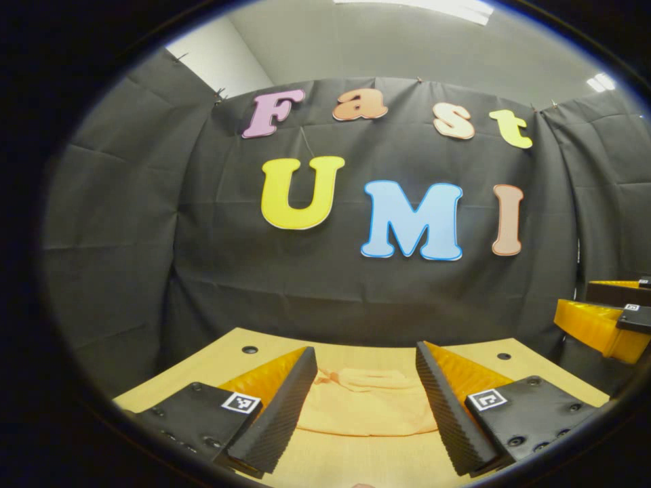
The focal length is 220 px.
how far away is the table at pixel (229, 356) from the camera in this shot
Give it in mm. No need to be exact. Around 628 millimeters
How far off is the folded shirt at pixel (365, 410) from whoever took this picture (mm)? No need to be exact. Around 390 millimeters
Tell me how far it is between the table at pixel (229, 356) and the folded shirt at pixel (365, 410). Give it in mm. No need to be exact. Around 476 millimeters
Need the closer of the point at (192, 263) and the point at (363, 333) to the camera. The point at (363, 333)
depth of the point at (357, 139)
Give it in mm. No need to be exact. Around 844 millimeters
